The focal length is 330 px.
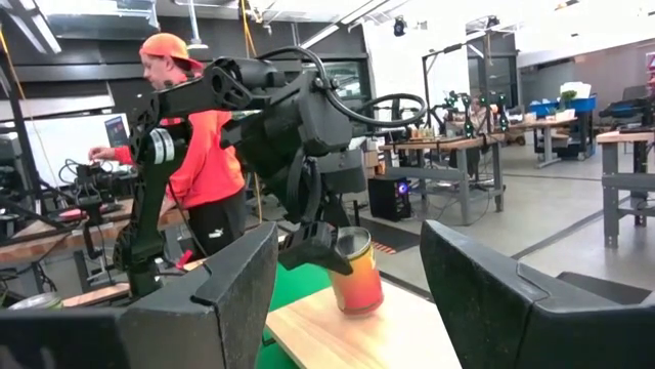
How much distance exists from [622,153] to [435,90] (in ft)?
6.312

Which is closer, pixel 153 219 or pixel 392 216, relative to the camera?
pixel 153 219

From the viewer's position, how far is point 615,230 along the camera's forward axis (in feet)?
7.274

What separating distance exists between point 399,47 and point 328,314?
5264 mm

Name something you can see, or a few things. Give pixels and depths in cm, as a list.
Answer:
- board [348,333]: 41.4 cm

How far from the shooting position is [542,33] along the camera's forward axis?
15.244 ft

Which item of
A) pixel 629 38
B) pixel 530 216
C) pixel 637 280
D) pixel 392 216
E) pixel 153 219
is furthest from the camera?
pixel 629 38

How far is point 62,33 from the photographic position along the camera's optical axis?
11.561 feet

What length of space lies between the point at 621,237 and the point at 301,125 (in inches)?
115.61

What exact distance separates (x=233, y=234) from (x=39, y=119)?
11.147ft

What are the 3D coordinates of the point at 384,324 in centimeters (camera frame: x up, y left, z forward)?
(-18.1, -7.5, 42.4)

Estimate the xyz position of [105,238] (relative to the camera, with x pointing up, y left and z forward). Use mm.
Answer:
(-255, 994, 1501)

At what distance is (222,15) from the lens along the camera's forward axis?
4478 mm

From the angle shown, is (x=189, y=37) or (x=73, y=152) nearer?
(x=73, y=152)

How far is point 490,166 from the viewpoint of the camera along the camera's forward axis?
3681 mm

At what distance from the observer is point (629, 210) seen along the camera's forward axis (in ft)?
7.244

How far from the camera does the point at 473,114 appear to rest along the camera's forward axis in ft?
11.035

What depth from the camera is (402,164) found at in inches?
145.77
